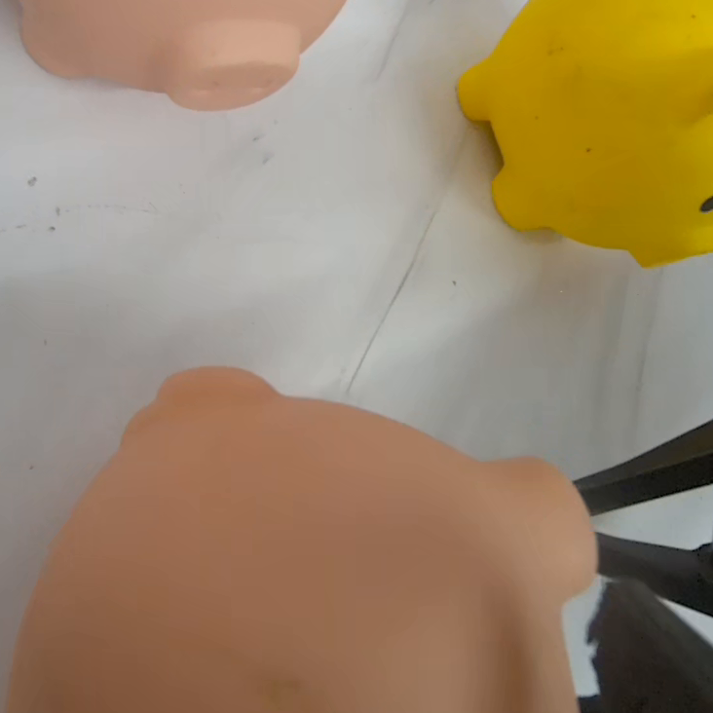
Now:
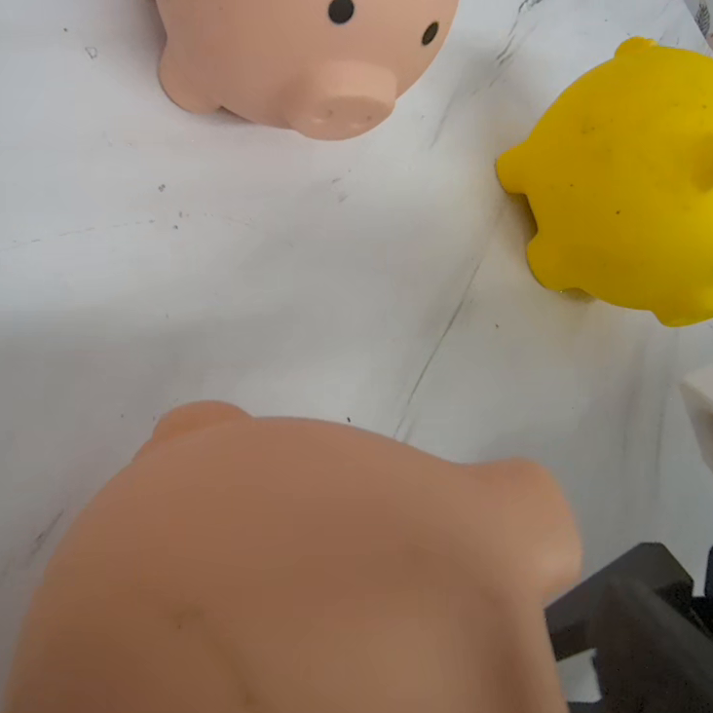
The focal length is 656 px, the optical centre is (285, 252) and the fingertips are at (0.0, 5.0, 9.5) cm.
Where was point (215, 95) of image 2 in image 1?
[85, 65]
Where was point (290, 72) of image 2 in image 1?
[157, 39]
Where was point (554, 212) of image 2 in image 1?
[520, 146]
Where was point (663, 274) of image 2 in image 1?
[641, 216]
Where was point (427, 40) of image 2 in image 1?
out of view
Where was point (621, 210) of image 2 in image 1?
[593, 148]
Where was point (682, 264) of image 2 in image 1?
[662, 205]
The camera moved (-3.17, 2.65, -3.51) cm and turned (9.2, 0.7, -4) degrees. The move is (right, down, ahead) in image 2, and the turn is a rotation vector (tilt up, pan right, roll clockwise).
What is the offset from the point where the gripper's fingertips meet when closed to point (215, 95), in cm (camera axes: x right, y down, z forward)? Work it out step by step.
Same point in image 1: (85, 65)
Lens distortion: small
With the camera's turn undone = (85, 65) rotated by (-9.2, -0.7, 4) degrees = (93, 161)
Shift in x = 93 - 215 = -122 px
Pixels from centre = 93 - 285 = -192 px
Depth = (focal length × move right - pixels from centre × move ahead) / shift = (656 × (-3.17) - (-192) × (-3.51)) / (-122) = (-2079.52 - 673.92) / (-122) = -2753.44 / (-122) = 22.6 cm
Right of the camera ≈ -2.4 cm
Down from the camera ≈ -5.0 cm
Offset = (right, down, depth) - fingertips = (-2.4, -5.0, 22.6) - (0.0, 5.0, 9.5) = (-2.4, -10.0, 13.1) cm
Between the fingers? no
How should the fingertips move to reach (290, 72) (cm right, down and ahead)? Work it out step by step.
Same point in image 1: (157, 39)
Lens distortion: small
With the camera's turn undone = (157, 39) rotated by (-9.2, -0.7, 4) degrees = (165, 142)
Shift in x = 165 - 290 = -125 px
Pixels from centre = 165 - 285 = -120 px
Depth = (focal length × move right - pixels from centre × move ahead) / shift = (656 × (-3.17) - (-120) × (-3.51)) / (-125) = (-2079.52 - 421.2) / (-125) = -2500.72 / (-125) = 20.0 cm
Right of the camera ≈ 0.2 cm
Down from the camera ≈ -5.1 cm
Offset = (right, down, depth) - fingertips = (0.2, -5.1, 20.0) - (0.0, 5.0, 9.5) = (0.2, -10.1, 10.5) cm
Between the fingers? no
